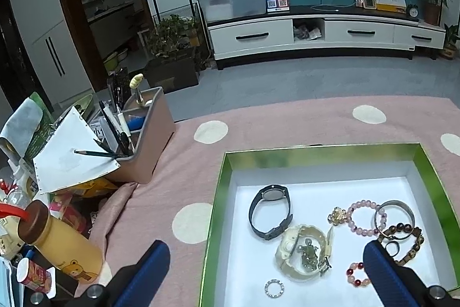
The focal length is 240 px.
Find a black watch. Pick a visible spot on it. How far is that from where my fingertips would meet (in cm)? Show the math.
Where the fingertips would meet: pixel (265, 236), depth ≈ 13.1 cm
Black watch: pixel (273, 192), depth ≈ 32.2 cm
Ahead = object depth - fingertip depth = 32.2 - 13.1 = 19.1 cm
Right of the fingertips ≈ 1.0 cm
Down from the fingertips ≈ -0.9 cm
Straight-line distance = √(ahead² + right² + down²) = √(19.1² + 1.0² + (-0.9)²) = 19.1 cm
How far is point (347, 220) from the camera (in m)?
0.301
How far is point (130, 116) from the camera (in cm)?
41.3
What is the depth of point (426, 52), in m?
1.682
